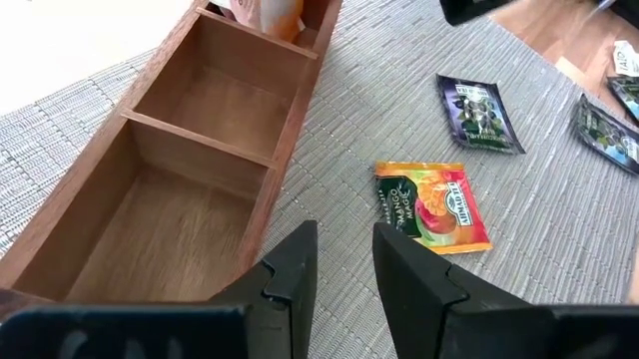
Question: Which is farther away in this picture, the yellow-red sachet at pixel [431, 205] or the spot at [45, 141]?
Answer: the yellow-red sachet at pixel [431, 205]

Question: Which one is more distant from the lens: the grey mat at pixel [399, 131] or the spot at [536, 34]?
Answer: the spot at [536, 34]

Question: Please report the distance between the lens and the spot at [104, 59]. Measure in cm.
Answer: 20.0 centimeters

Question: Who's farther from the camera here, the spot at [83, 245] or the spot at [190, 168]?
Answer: the spot at [190, 168]

